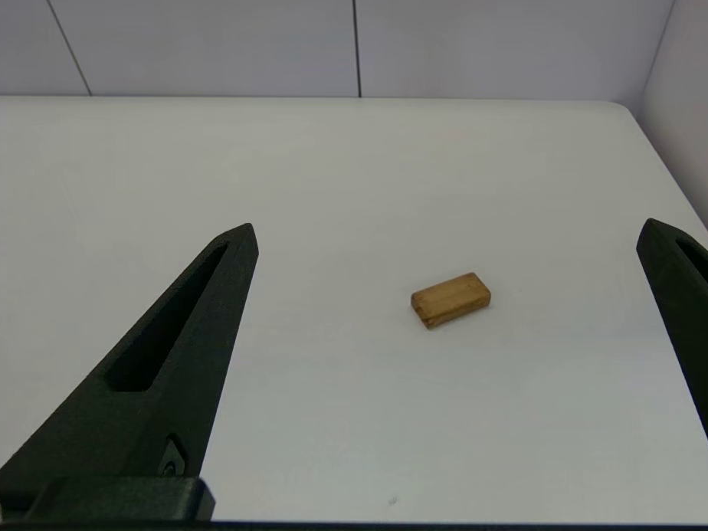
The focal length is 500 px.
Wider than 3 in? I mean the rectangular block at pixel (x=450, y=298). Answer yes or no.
No.
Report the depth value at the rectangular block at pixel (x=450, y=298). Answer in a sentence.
The distance from the camera to the rectangular block at pixel (x=450, y=298) is 15.8 in.
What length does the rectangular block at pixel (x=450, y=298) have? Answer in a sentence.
Judging from the image, the rectangular block at pixel (x=450, y=298) is about 2.5 in long.
